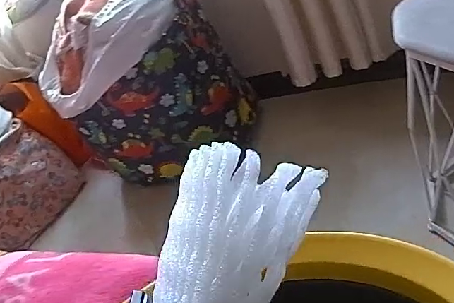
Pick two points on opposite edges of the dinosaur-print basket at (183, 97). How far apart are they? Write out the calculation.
Actual size ≈ 50.4 cm
Edge pixels: (122, 177), (224, 51)
Size in pixels = sqrt((224 - 122)^2 + (177 - 51)^2) = 162 px
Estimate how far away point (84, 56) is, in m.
1.101
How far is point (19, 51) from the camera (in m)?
1.683
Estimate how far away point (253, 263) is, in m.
0.095
